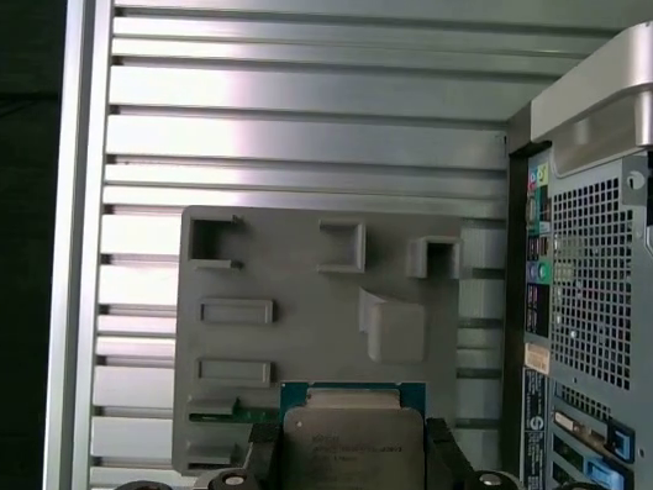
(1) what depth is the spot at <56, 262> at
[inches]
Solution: 15.1 in.
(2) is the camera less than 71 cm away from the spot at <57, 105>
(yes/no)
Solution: No.
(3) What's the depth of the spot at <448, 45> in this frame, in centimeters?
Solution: 39.6 cm.
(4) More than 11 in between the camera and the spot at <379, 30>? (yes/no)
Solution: Yes.
